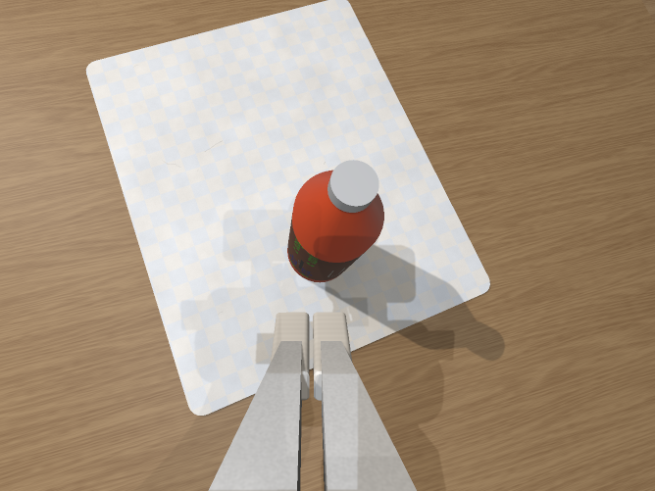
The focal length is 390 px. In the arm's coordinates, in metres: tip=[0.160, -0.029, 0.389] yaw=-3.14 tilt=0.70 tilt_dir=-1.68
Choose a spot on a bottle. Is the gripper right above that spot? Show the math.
Bottle: pixel (334, 220)
Spot straight below the gripper: (285, 332)
Error right in the image ≈ 0.028 m
Error up in the image ≈ 0.070 m
Image right, in the arm's axes = (cos(yaw), sin(yaw)) = (cos(-3.14), sin(-3.14)) = (-1.000, -0.002)
Image up, in the arm's axes = (-sin(yaw), cos(yaw)) = (0.002, -1.000)
Move = error right * image right + error up * image up = 0.028 * (-1.000, -0.002) + 0.070 * (0.002, -1.000) = (-0.028, -0.070) m
Goal = tip + move = (0.160, -0.029) + (-0.028, -0.070) = (0.132, -0.099) m
Distance to move = sqrt((-0.028)^2 + (-0.070)^2) = 0.075 m
Lined up (within 0.02 m)? 0.075 >= 0.02, so no
